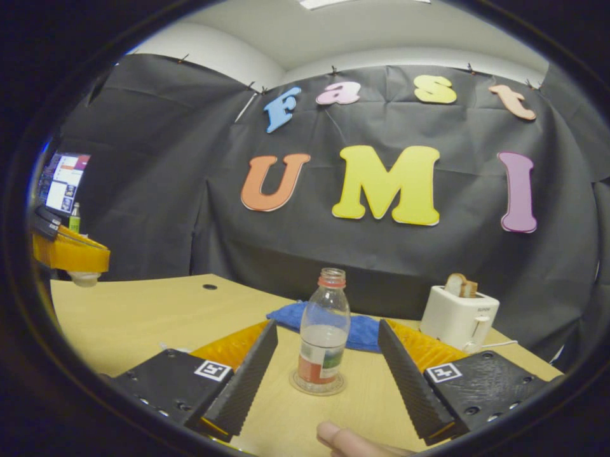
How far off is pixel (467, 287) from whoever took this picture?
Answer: roughly 357 mm
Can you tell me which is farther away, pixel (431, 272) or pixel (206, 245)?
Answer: pixel (206, 245)
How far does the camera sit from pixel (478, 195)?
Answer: roughly 444 mm
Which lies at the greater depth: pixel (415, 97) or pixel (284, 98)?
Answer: pixel (284, 98)
